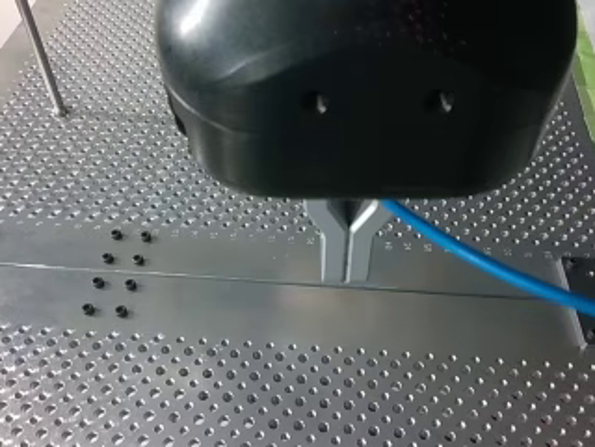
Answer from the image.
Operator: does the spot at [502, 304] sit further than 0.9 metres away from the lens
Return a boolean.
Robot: false
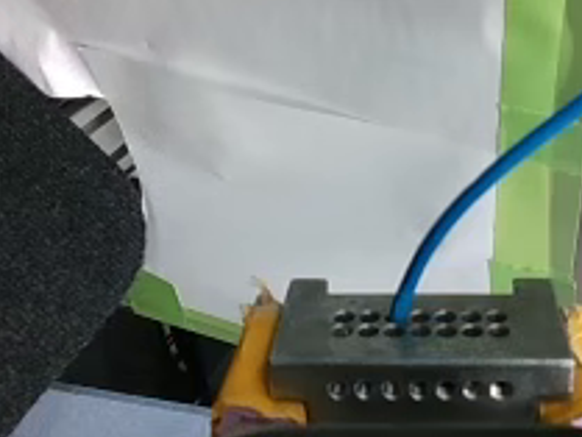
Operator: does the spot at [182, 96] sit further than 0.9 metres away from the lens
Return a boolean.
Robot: false
